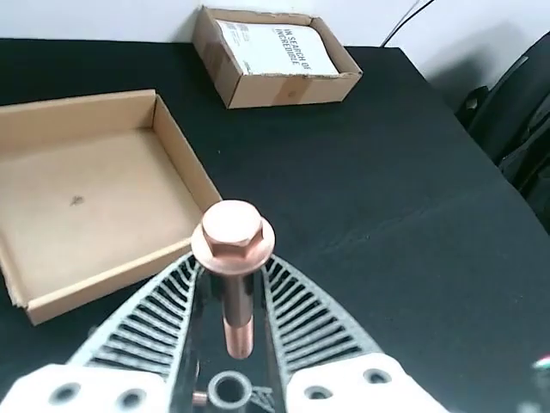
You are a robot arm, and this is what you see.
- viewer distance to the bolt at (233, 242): 105 millimetres
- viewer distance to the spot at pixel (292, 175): 450 millimetres
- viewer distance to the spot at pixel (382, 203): 491 millimetres
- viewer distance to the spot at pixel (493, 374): 408 millimetres
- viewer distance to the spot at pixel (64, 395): 73 millimetres
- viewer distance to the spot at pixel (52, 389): 72 millimetres
